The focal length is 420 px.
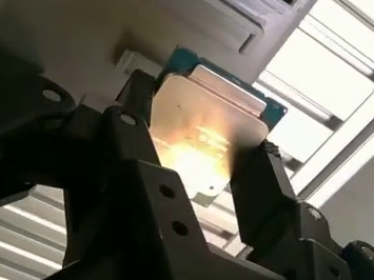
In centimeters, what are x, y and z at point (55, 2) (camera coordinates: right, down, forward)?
(-7.0, -7.3, 22.1)

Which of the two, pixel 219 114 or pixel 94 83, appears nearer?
pixel 219 114

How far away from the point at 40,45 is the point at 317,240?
0.619 ft

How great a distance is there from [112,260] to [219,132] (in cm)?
7.5

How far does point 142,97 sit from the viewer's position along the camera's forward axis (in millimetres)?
130

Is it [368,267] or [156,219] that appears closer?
[156,219]

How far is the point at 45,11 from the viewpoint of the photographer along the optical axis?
0.223 meters

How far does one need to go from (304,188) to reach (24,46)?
0.209m

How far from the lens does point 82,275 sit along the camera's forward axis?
7.0 cm

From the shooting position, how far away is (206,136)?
0.142 metres

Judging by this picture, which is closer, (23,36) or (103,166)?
(103,166)

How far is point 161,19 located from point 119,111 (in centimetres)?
12.4

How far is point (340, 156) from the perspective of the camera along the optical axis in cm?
28.7

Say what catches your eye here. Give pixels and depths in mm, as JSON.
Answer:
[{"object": "chip", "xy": [205, 127], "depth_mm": 141}]

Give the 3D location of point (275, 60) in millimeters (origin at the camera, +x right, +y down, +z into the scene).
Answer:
(53, -47, 249)

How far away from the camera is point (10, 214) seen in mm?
308

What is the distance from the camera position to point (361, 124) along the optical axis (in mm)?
274

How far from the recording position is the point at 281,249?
105 millimetres
